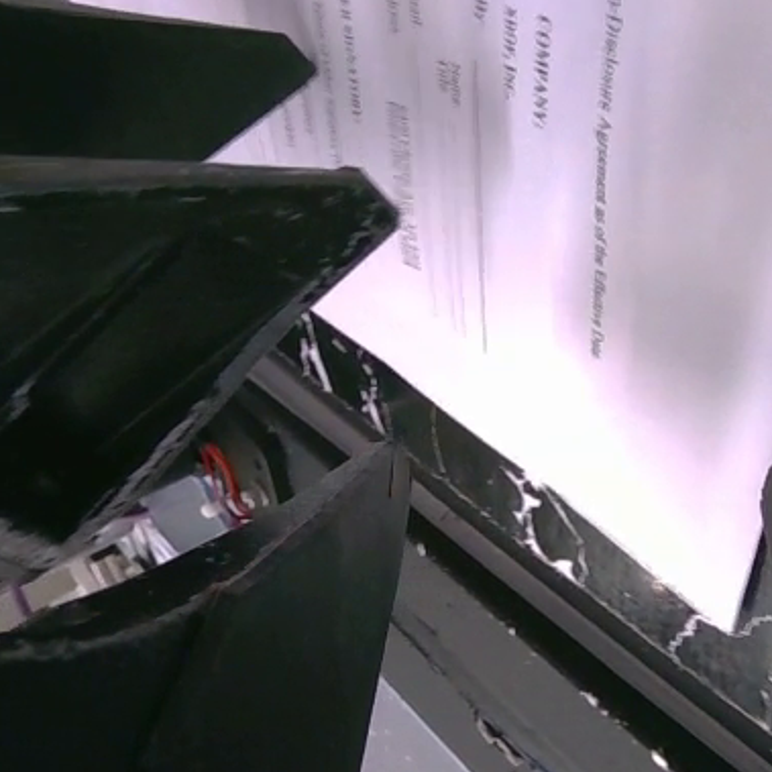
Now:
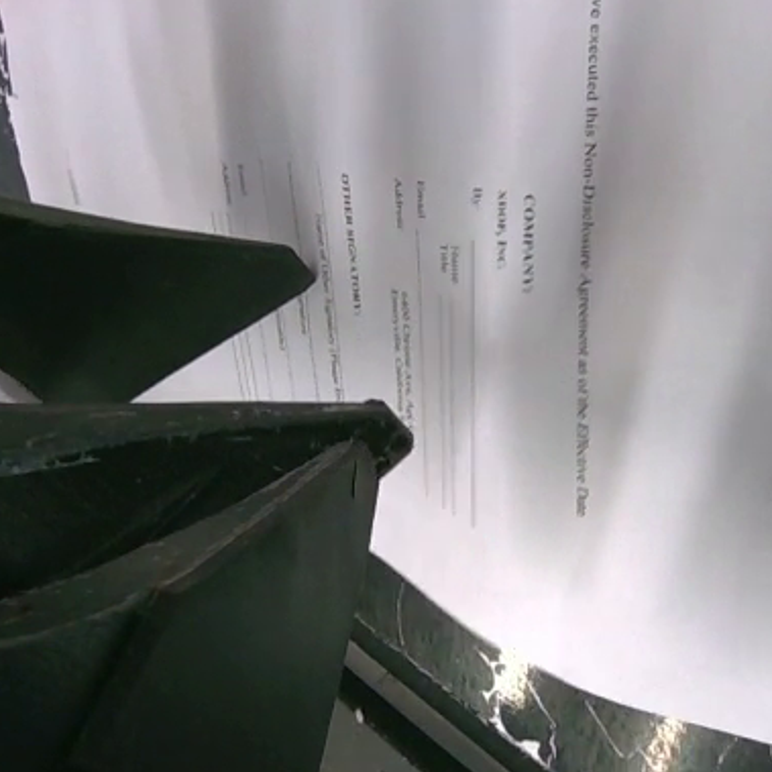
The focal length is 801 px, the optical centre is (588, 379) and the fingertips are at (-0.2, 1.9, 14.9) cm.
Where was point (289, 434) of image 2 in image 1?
[249, 197]
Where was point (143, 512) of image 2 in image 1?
[92, 284]
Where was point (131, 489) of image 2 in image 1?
[72, 256]
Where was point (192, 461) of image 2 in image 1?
[139, 223]
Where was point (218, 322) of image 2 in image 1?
[217, 123]
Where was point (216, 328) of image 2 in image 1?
[216, 129]
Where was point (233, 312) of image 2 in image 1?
[230, 111]
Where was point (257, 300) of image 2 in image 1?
[254, 98]
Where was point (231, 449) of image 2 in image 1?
[182, 211]
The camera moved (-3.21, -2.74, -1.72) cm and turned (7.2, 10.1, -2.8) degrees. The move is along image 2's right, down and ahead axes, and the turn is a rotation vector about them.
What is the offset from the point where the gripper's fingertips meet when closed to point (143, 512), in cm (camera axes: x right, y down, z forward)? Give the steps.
Same point in image 1: (92, 284)
Lens distortion: small
Without the rotation = (92, 284) rotated by (-7.2, -10.1, 2.8) degrees = (-120, 348)
Shift in x = -120 - 143 = -263 px
Pixels from centre = -120 - 588 = -708 px
Depth = (focal length * move right - pixels from centre * move ahead) / shift = (801 * (-3.21) - (-708) * (-1.72)) / (-263) = (-2571.21 - 1217.76) / (-263) = -3788.97 / (-263) = 14.4 cm
Right of the camera = (x - centre x) * depth / focal length = (143 - 588) * 14.4 / 801 = -8.0 cm
Down from the camera = (y - centre y) * depth / focal length = (512 - 379) * 14.4 / 801 = 2.4 cm
Offset = (right, down, depth) - fingertips = (-8.0, 2.4, 14.4) - (-0.2, 1.9, 14.9) = (-7.8, 0.5, -0.5) cm
Between the fingers? no
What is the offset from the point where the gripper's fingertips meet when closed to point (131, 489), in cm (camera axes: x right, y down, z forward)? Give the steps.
Same point in image 1: (72, 256)
Lens distortion: small
Without the rotation = (72, 256) rotated by (-7.2, -10.1, 2.8) degrees = (-140, 316)
Shift in x = -140 - 131 = -271 px
Pixels from centre = -140 - 588 = -728 px
Depth = (focal length * move right - pixels from centre * move ahead) / shift = (801 * (-3.21) - (-728) * (-1.72)) / (-271) = (-2571.21 - 1252.16) / (-271) = -3823.37 / (-271) = 14.1 cm
Right of the camera = (x - centre x) * depth / focal length = (131 - 588) * 14.1 / 801 = -8.0 cm
Down from the camera = (y - centre y) * depth / focal length = (489 - 379) * 14.1 / 801 = 1.9 cm
Offset = (right, down, depth) - fingertips = (-8.0, 1.9, 14.1) - (-0.2, 1.9, 14.9) = (-7.8, 0.0, -0.8) cm
Between the fingers? no
